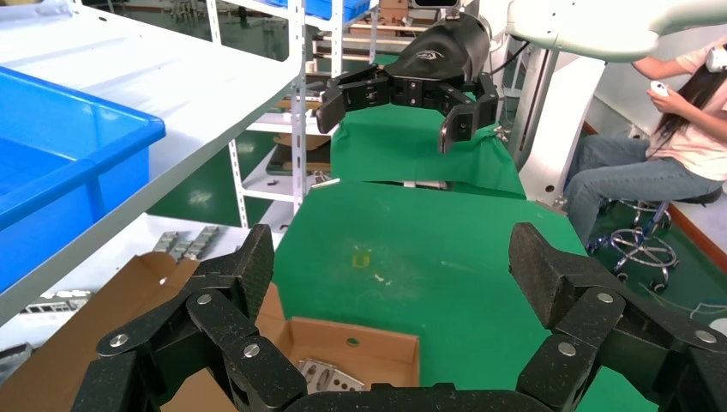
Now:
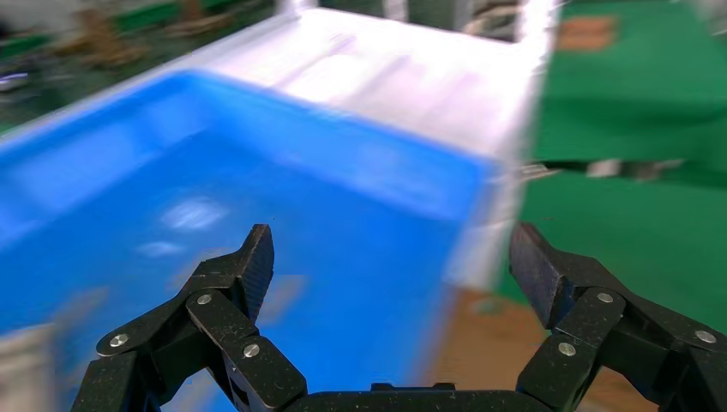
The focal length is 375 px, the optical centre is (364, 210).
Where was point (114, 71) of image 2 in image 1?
out of view
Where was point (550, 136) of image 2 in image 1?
[359, 160]
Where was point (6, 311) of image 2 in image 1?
out of view
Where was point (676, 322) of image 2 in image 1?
on the gripper
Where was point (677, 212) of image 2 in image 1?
[426, 209]
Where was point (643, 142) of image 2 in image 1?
[430, 166]
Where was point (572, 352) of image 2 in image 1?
on the gripper
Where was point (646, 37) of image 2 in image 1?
hidden
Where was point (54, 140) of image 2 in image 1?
out of view
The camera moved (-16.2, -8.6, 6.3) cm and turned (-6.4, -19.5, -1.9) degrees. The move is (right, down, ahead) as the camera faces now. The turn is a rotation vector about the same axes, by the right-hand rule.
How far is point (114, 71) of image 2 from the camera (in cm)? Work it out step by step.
Match in image 1: out of view, so can't triangulate
Estimated depth ≈ 240.6 cm
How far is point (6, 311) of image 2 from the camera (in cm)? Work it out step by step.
Match in image 1: out of view, so can't triangulate
Estimated depth ≈ 27.2 cm
